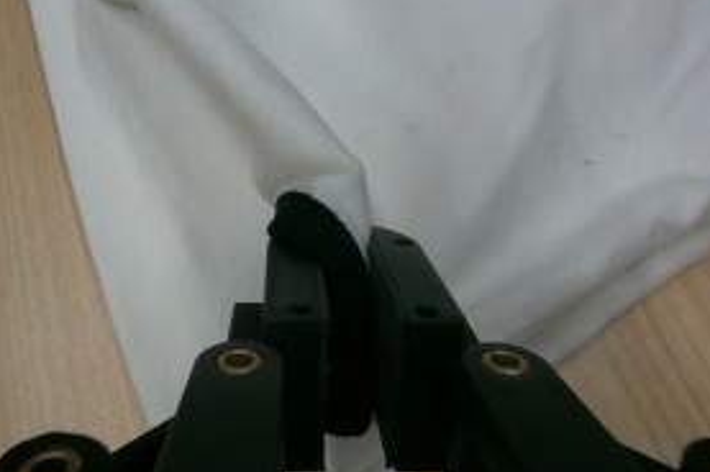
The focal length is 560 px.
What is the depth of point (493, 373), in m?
0.07
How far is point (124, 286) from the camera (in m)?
0.13
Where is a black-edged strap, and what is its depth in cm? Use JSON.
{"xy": [308, 229], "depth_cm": 9.6}
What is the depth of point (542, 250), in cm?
13.4
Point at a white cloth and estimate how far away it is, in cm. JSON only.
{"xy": [567, 101], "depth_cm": 15.5}
